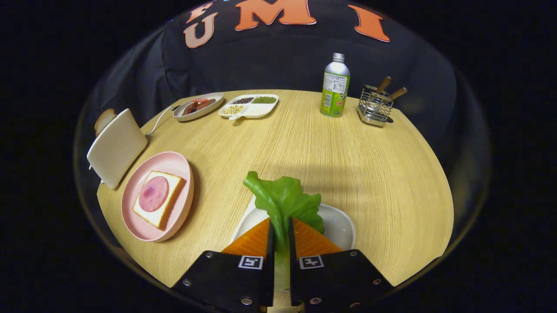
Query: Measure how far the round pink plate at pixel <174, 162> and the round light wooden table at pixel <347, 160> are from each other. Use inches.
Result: 13.5 inches.
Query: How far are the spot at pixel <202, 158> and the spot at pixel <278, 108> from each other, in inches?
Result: 10.2 inches.
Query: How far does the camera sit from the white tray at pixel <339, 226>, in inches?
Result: 6.1 inches.
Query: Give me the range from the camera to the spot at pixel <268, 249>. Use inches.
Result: 3.3 inches.
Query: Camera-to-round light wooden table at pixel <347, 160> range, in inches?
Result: 9.6 inches.
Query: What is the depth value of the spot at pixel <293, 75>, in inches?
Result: 20.4 inches.
